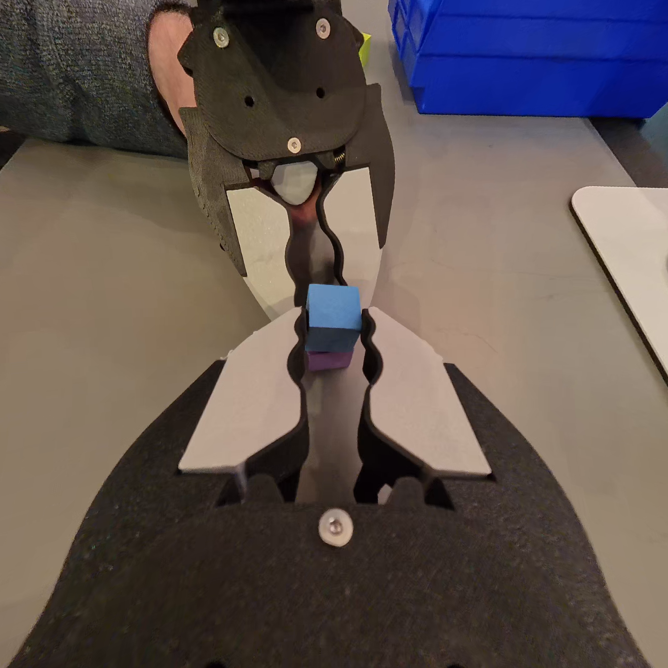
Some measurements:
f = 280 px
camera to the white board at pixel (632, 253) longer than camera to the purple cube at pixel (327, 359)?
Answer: Yes
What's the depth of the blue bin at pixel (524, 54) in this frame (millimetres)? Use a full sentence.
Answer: Looking through the camera, the blue bin at pixel (524, 54) is about 259 mm away.
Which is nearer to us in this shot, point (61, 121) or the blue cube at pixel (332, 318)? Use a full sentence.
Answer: For point (61, 121) versus the blue cube at pixel (332, 318), closer to the camera is the blue cube at pixel (332, 318).
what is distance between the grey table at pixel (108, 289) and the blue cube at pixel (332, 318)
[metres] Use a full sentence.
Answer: distance from the grey table at pixel (108, 289) to the blue cube at pixel (332, 318) is roughly 0.171 m
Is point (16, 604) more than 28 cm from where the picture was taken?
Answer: No
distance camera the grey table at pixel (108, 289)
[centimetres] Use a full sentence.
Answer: The camera sees the grey table at pixel (108, 289) at a depth of 19.5 cm.
